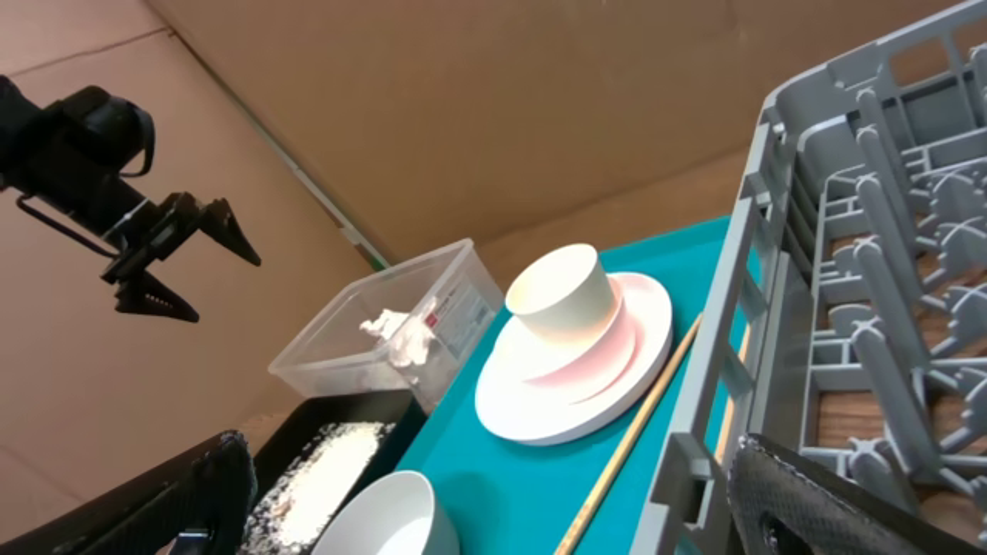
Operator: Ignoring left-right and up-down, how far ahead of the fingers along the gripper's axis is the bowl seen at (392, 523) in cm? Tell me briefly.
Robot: Approximately 20.0 centimeters.
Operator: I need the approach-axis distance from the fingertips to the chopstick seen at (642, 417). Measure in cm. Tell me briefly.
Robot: About 19.2 centimeters along the axis.
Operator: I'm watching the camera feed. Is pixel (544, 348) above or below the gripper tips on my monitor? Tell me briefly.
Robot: In the picture, pixel (544, 348) is above the gripper tips.
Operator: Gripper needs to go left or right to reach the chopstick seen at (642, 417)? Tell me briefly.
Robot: Should be right.
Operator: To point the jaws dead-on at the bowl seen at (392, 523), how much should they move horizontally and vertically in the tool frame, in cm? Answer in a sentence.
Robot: The sideways and vertical offset from the gripper's axis to the bowl seen at (392, 523) is 7.7 centimeters to the left and 26.5 centimeters down.
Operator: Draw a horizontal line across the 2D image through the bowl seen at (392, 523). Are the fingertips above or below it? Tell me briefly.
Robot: The fingertips appear above the bowl seen at (392, 523) in the 2D image.
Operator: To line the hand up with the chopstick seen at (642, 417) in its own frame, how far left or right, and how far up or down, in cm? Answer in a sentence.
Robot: You'd move 10.1 centimeters to the right and 15.3 centimeters down.
